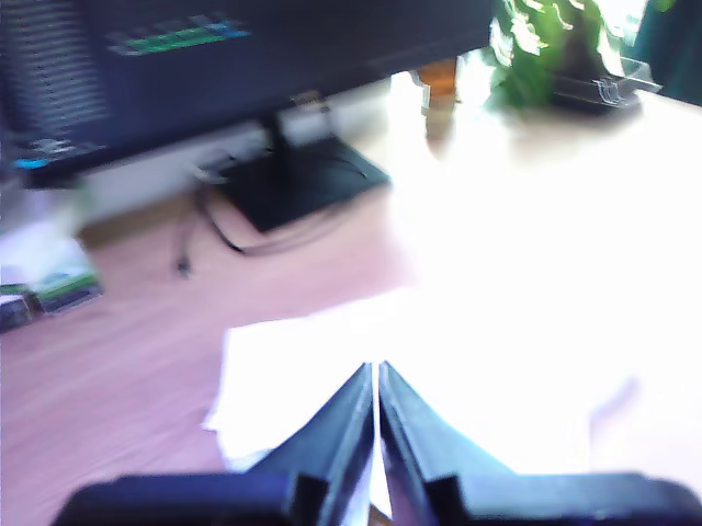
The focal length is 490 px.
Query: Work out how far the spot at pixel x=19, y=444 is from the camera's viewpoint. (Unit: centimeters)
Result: Roughly 34.4 centimeters.
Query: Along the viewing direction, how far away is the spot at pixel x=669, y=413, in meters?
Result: Roughly 0.343 meters.
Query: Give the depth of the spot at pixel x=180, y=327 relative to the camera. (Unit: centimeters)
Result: Roughly 42.7 centimeters.
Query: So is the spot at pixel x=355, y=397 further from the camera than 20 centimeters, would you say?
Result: Nope.
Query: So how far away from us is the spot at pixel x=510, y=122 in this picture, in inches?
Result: Roughly 28.9 inches.
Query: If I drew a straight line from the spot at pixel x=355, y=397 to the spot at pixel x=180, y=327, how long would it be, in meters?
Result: Roughly 0.353 meters.
